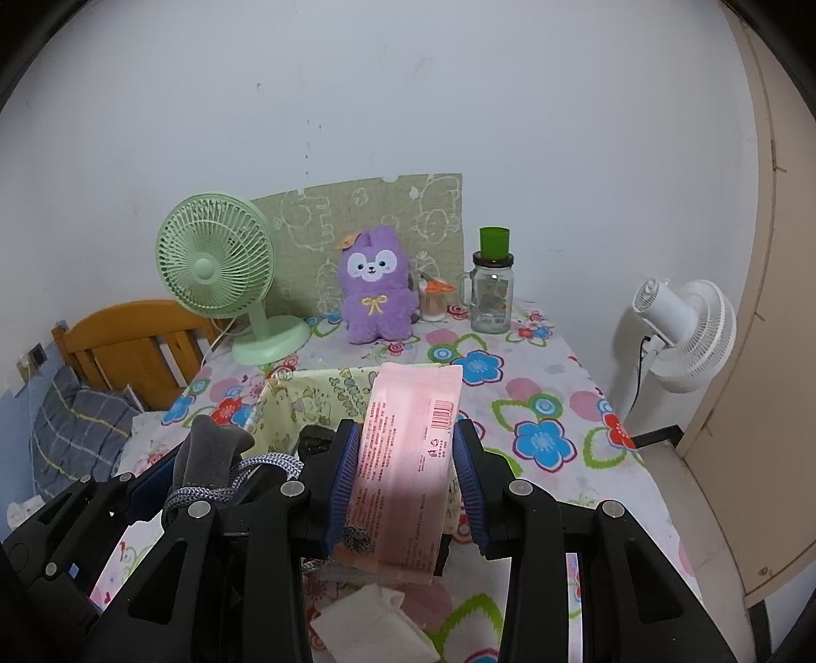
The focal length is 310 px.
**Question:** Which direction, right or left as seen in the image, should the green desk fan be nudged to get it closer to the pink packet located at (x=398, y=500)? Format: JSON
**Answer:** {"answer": "right"}

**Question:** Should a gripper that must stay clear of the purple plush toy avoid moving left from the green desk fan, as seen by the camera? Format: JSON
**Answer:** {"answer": "no"}

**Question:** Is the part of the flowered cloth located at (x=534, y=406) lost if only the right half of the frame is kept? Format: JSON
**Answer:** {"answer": "no"}

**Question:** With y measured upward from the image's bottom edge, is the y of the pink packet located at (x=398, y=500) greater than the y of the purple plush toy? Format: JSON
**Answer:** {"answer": "no"}

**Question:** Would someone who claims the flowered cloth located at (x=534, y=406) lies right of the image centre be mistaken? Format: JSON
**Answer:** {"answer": "no"}

